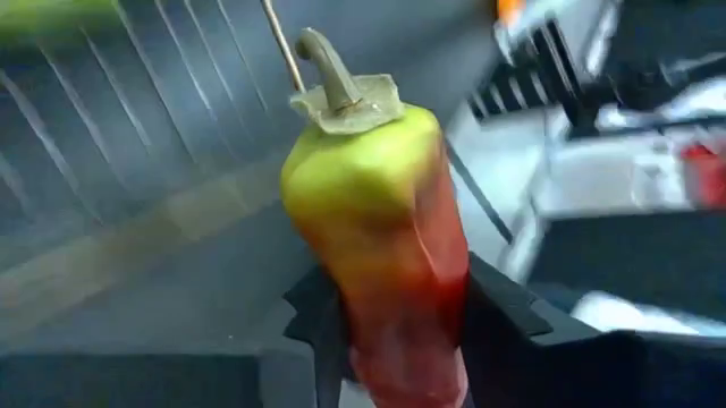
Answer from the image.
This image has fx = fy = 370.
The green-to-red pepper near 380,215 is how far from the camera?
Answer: Approx. 7.4 cm
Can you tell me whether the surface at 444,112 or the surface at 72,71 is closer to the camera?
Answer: The surface at 72,71
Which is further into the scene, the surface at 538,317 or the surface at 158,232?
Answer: The surface at 158,232
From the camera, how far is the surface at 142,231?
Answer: Approx. 26.3 cm
